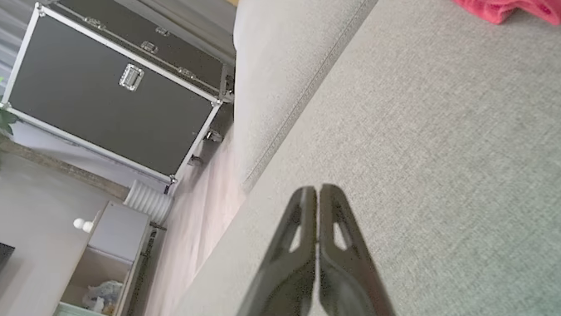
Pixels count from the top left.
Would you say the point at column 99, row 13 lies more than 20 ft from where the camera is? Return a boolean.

False

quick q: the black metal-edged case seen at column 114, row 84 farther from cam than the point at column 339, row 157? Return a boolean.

True

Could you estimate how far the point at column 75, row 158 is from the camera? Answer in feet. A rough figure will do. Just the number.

12

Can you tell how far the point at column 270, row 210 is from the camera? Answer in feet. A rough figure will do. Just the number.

1

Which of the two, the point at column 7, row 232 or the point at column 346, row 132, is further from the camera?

point at column 7, row 232

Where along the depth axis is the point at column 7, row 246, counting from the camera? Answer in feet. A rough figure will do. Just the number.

9

